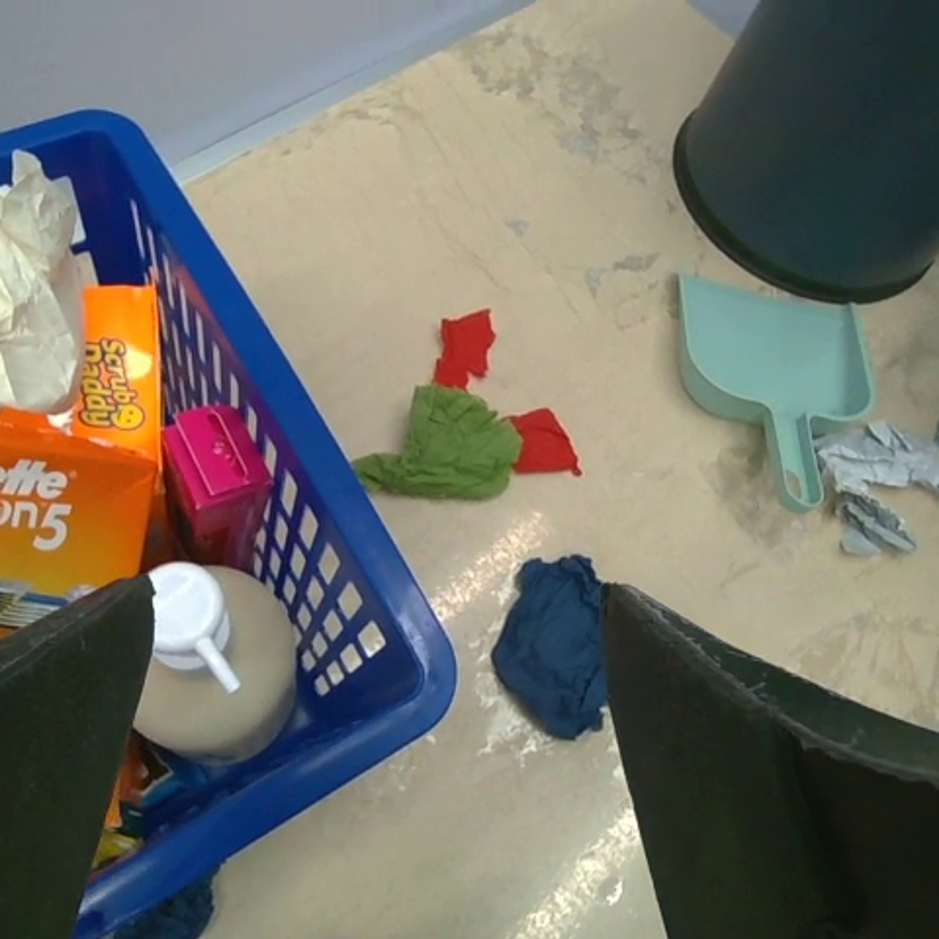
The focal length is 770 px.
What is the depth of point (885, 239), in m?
0.542
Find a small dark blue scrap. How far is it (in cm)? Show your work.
Pixel: (548, 650)
Edge pixels: (543, 561), (552, 733)
Size in the image = sqrt((552 - 543)^2 + (733 - 561)^2) = 172 px
Real size ≈ 10.0 cm
Distance = focal length * real size / size in the image = 770 * 10.0 / 172 = 44.8 cm
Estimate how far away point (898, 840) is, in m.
0.057
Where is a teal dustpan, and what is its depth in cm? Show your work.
Pixel: (775, 362)
Edge pixels: (684, 382), (861, 415)
Size in the image = sqrt((861 - 684)^2 + (415 - 382)^2) = 180 px
Real size ≈ 13.0 cm
Distance = focal length * real size / size in the image = 770 * 13.0 / 180 = 55.6 cm
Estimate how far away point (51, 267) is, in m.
0.292
